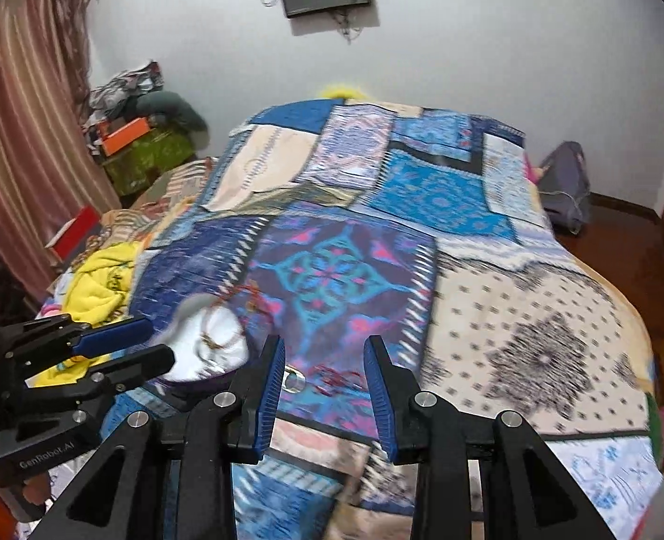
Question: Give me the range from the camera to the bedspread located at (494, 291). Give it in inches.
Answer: About 9.9 inches.

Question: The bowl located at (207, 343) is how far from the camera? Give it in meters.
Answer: The bowl located at (207, 343) sits about 0.236 meters away.

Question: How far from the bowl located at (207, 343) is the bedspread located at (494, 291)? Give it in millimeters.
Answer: Approximately 272 millimeters.

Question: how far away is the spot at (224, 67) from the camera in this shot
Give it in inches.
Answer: Close to 48.7 inches.

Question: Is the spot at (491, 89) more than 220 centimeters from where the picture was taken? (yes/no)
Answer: no

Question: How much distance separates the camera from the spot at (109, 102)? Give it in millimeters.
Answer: It's about 1111 millimeters away.

